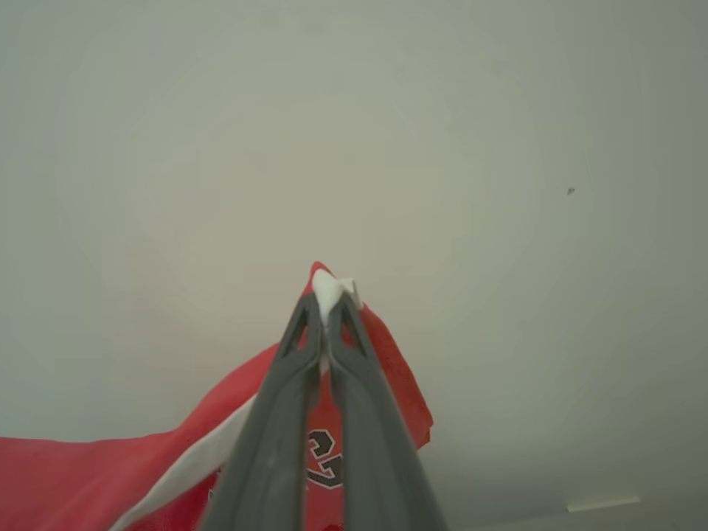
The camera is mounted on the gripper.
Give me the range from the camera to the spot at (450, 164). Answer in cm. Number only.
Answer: 31.4
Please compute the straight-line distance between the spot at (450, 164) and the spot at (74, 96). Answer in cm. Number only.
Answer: 33.1
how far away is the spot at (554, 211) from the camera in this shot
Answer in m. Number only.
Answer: 0.329
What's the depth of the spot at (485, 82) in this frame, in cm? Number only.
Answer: 29.5
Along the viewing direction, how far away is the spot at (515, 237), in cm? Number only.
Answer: 33.6
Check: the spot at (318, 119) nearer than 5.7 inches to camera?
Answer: No
